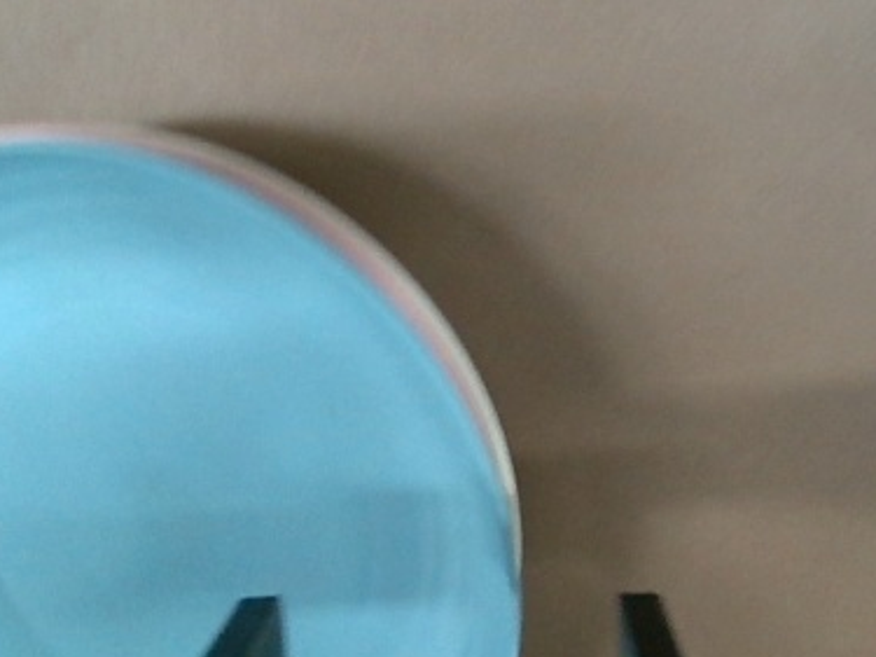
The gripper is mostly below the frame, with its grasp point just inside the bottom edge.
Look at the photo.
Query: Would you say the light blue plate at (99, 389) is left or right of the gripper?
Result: Left.
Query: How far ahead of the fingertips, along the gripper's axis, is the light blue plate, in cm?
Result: About 7.1 cm.
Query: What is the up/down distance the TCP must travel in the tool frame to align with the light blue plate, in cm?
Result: Up by 2.9 cm.
